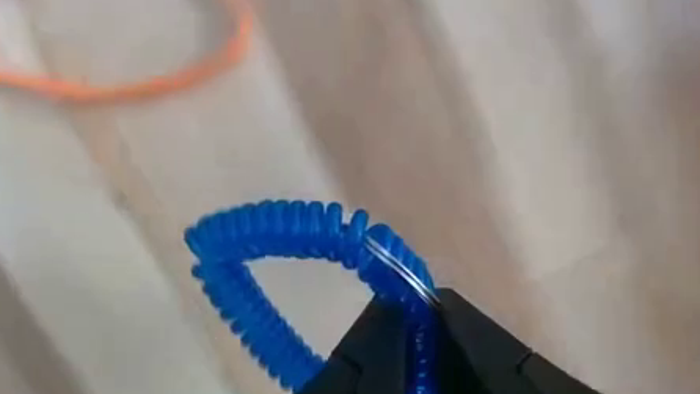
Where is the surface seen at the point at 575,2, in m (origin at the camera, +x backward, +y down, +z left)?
(-0.148, -0.058, -0.067)

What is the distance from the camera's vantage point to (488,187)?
154 millimetres

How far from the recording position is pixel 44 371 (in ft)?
0.491

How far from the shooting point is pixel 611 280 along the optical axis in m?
0.163

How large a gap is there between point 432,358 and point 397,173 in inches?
2.83

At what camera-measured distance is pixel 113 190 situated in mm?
144

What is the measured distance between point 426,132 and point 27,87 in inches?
4.26

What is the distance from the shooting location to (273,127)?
0.146 metres

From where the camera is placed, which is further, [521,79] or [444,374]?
[521,79]

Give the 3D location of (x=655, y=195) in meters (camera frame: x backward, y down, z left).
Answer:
(-0.160, -0.001, -0.100)

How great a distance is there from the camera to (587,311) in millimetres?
164

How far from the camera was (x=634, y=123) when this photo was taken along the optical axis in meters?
0.156

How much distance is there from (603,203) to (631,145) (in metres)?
0.020

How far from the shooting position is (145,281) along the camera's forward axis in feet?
0.487

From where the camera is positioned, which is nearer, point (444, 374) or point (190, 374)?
point (444, 374)

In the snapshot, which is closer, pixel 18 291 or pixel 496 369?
pixel 496 369

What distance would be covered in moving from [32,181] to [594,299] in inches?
6.81
